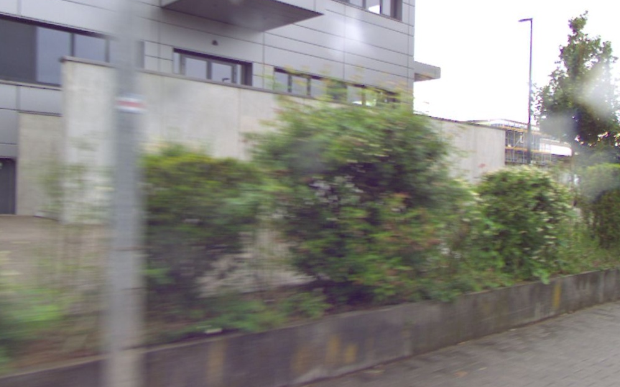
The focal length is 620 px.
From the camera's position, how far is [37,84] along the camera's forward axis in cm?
1462

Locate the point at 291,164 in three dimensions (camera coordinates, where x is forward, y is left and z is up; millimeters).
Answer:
(4792, 148, 216)

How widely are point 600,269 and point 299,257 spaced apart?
5.12 m

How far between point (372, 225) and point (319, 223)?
0.40m

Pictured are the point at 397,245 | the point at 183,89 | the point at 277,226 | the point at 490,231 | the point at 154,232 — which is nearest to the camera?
the point at 154,232

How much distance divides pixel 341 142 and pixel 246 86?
38.2 ft

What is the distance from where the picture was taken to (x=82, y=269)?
350cm

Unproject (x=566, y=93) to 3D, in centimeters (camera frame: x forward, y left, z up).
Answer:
(1531, -599, 228)

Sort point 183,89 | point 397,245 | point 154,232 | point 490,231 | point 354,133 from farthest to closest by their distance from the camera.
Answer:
point 183,89 > point 490,231 > point 397,245 > point 354,133 > point 154,232

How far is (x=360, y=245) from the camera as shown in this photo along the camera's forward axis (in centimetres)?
455

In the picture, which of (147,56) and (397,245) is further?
(397,245)

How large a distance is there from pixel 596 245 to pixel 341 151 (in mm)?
5720

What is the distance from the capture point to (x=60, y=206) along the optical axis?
11.3 ft

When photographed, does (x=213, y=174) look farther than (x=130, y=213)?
Yes

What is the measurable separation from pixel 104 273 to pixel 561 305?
553 cm

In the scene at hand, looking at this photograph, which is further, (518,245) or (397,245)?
(518,245)

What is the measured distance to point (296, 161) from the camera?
4.87 metres

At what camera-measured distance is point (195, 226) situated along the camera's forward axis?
12.2 feet

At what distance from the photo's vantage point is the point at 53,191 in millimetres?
3473

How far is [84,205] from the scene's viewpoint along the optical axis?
3.49 metres

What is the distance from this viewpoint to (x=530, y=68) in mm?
15737

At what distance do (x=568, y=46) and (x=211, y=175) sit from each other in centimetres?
1402

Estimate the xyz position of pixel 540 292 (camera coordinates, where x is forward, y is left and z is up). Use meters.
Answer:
(7.06, -2.49, -1.04)
